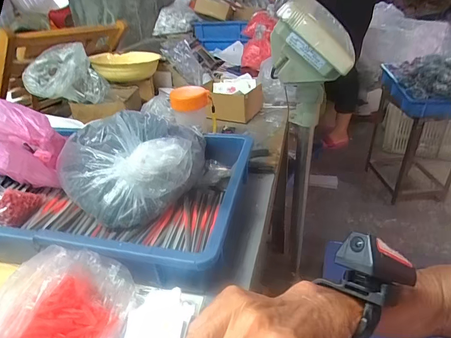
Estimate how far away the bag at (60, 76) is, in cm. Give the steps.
Edge pixels: (22, 83), (109, 83)
Actual size: about 20.8 cm
Size in the image = 109 - 22 = 87 px
Focal length: about 330 px
Distance from the camera = focal length * actual size / size in the image = 330 * 20.8 / 87 = 78.9 cm
